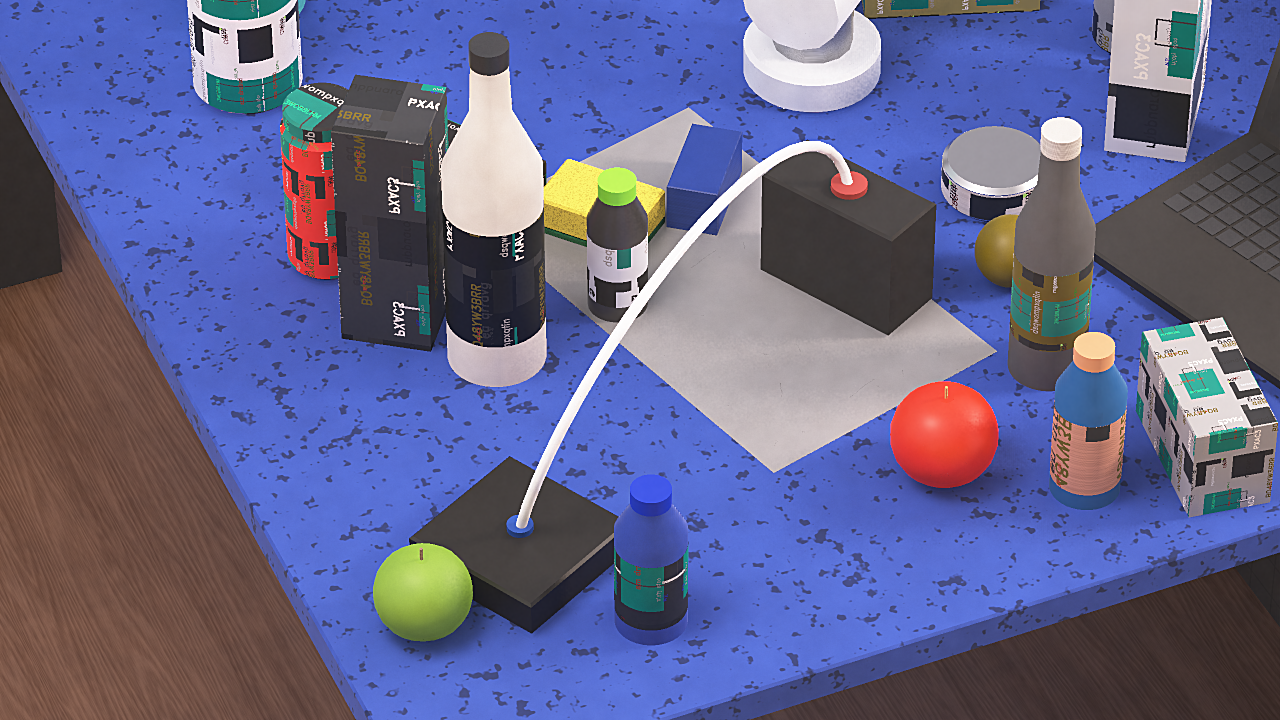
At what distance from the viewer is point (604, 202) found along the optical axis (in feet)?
13.43

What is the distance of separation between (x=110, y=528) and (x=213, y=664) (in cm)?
21.8

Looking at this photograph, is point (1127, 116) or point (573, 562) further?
point (1127, 116)

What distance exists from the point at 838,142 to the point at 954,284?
194mm

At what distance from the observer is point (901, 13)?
14.564 ft

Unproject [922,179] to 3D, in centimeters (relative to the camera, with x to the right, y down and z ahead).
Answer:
(22.4, -14.3, 428.7)

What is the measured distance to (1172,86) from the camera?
4.25m

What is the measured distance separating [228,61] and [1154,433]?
81.7 centimetres

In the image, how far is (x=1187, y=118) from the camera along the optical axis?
14.013 feet

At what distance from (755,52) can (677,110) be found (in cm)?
7.8

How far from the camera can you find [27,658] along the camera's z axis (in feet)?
16.75

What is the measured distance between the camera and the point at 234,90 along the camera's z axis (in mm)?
4327

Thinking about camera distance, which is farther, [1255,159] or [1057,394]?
[1255,159]

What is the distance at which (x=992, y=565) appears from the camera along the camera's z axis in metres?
3.96

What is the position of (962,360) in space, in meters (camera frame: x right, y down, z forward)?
(0.246, 0.000, 4.124)

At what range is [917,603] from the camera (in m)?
3.93
